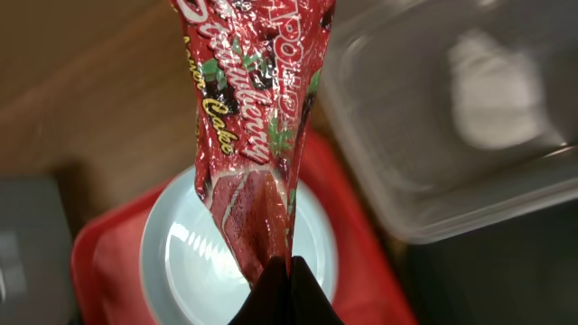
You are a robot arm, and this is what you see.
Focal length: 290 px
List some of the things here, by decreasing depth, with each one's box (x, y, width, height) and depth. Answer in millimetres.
- red tray: [71, 132, 345, 193], 312 mm
- white plate: [140, 168, 198, 157], 283 mm
- white object: [450, 30, 96, 120], 237 mm

